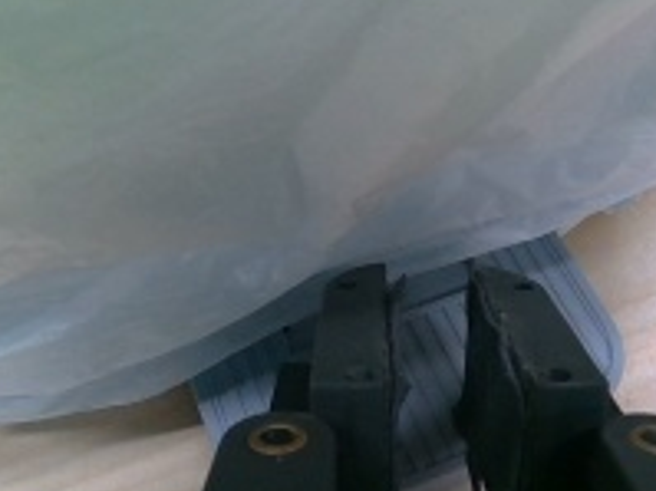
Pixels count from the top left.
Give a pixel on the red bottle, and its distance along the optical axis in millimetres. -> No red bottle in view, so I can't say.
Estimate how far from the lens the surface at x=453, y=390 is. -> Approximately 112 mm
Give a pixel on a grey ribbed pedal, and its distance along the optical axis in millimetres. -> x=430, y=374, 115 mm
